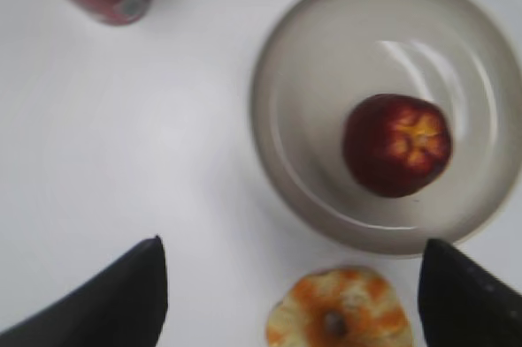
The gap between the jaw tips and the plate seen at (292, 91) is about 0.245 metres.
